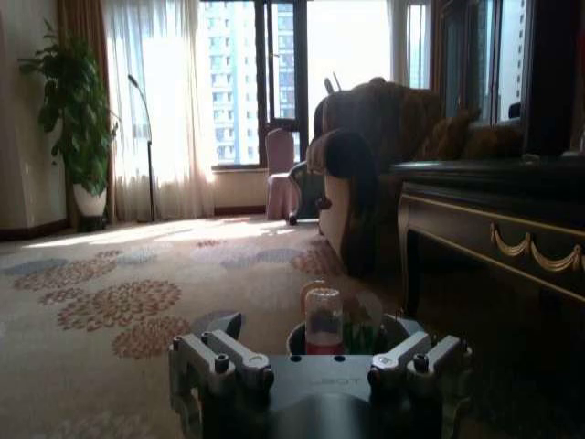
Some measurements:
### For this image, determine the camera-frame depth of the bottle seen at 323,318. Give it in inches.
roughly 19.7 in

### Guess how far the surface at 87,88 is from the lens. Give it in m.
roughly 3.215 m

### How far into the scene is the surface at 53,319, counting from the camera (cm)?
roughly 140.0 cm

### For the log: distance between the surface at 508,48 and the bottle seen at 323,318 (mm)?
roughly 3441 mm

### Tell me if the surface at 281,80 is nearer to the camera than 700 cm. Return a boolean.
true

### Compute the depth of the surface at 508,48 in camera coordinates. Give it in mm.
roughly 2890 mm

